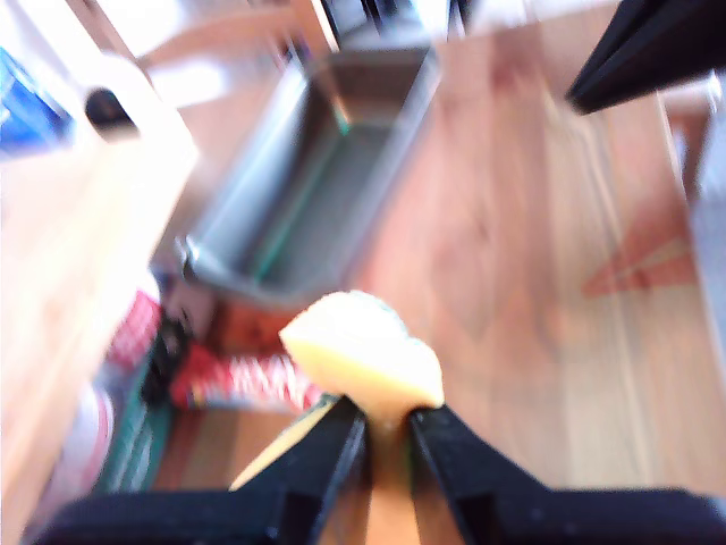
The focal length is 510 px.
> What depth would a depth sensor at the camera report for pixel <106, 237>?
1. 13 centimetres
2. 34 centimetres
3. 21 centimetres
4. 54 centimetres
2
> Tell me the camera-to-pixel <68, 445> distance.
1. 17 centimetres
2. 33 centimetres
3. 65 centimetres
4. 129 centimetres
2
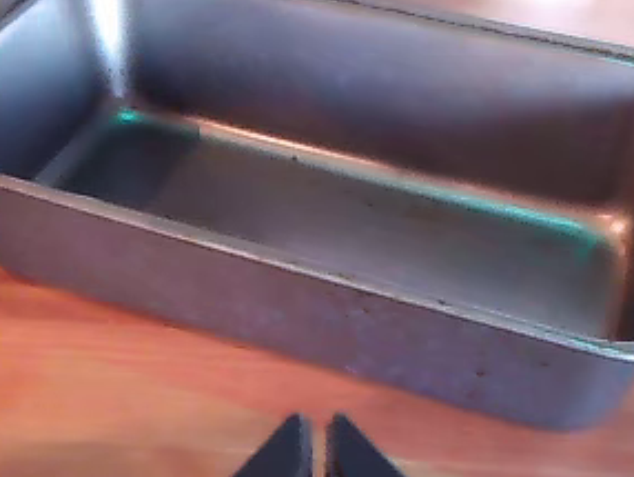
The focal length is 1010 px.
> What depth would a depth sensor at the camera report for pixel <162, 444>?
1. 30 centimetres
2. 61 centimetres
1
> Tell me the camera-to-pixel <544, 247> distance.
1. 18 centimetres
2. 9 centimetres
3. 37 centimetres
3
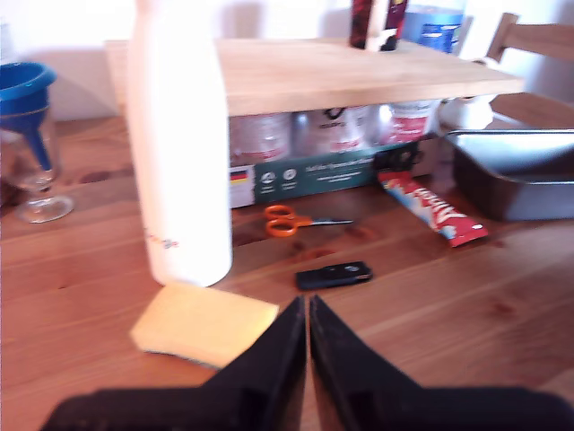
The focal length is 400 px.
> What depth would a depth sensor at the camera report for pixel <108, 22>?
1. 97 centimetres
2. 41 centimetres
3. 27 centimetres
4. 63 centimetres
4
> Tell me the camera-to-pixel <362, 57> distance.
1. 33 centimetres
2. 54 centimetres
2
